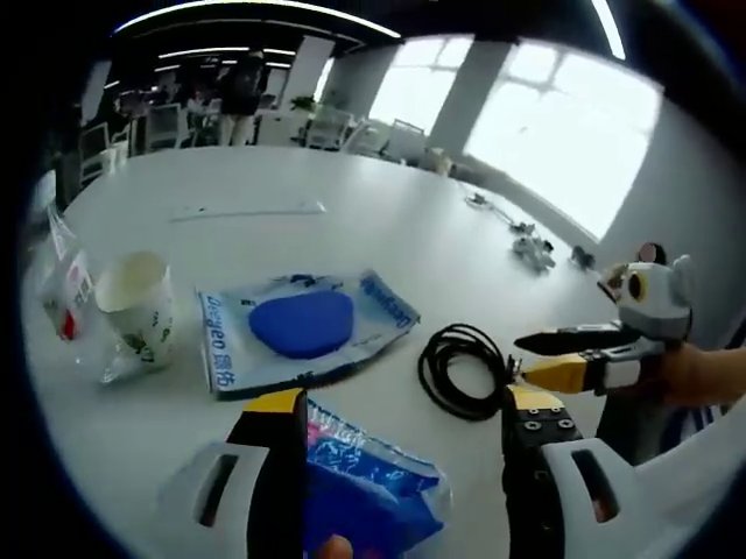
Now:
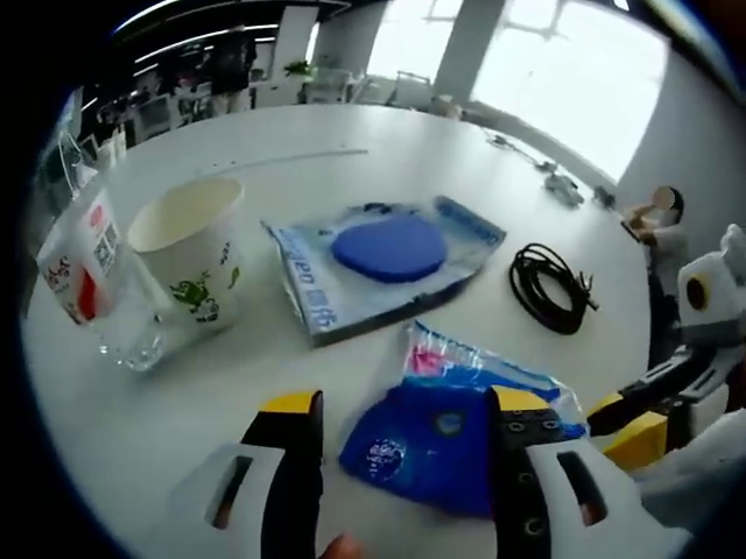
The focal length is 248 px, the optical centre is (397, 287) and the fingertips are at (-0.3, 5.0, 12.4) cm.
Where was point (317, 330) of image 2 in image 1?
[218, 388]
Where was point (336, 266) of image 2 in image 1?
[248, 335]
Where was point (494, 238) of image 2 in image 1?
[406, 320]
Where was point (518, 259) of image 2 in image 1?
[433, 340]
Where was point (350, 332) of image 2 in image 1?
[245, 394]
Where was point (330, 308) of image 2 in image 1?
[232, 371]
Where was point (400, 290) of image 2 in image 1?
[294, 365]
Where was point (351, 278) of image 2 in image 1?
[256, 348]
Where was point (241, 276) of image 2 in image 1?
[172, 333]
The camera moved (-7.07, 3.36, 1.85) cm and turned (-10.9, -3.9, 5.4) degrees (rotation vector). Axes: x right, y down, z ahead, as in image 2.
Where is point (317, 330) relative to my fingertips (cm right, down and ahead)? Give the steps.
Match in image 1: (218, 388)
Lens distortion: too large to triangulate
Depth by eye ≈ 14.0 cm
Right of the camera ≈ -4.7 cm
Down from the camera ≈ 2.6 cm
Offset = (right, down, depth) − fingertips = (-4.7, 2.6, 14.0) − (-0.3, 5.0, 12.4) = (-4.4, -2.4, 1.6) cm
Between the fingers? no
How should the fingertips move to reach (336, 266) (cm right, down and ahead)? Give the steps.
Match in image 1: (248, 335)
Lens distortion: too large to triangulate
Depth by eye ≈ 18.7 cm
Right of the camera = (x − centre x) × depth ÷ focal length = (336 − 397) × 18.7 ÷ 248 = -4.6 cm
Down from the camera = (y − centre y) × depth ÷ focal length = (266 − 287) × 18.7 ÷ 248 = -1.6 cm
Offset = (right, down, depth) − fingertips = (-4.6, -1.6, 18.7) − (-0.3, 5.0, 12.4) = (-4.3, -6.6, 6.3) cm
Between the fingers? no
